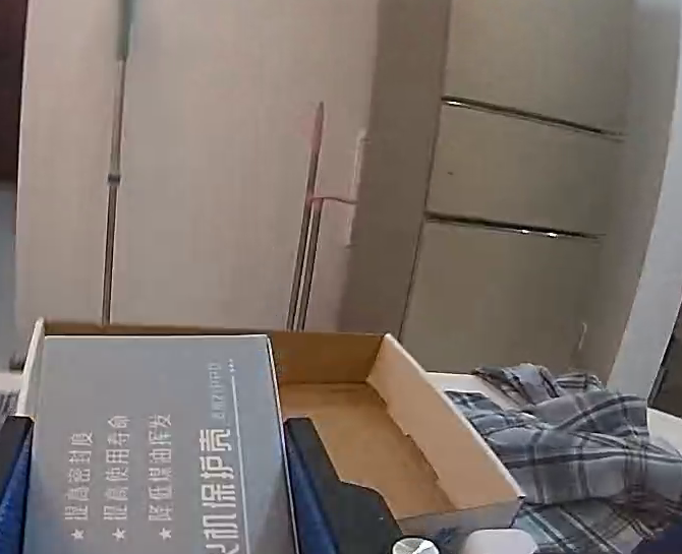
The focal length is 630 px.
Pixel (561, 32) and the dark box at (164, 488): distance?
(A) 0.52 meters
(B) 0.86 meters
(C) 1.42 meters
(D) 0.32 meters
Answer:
(C) 1.42 meters
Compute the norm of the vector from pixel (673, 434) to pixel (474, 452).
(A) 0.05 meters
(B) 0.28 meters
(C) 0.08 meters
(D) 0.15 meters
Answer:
(B) 0.28 meters
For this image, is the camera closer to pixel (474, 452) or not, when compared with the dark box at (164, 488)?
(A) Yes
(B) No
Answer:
(B) No
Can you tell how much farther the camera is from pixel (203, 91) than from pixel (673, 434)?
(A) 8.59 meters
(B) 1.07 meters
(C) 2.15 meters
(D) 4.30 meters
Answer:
(B) 1.07 meters
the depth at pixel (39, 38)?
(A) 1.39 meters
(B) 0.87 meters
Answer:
(A) 1.39 meters
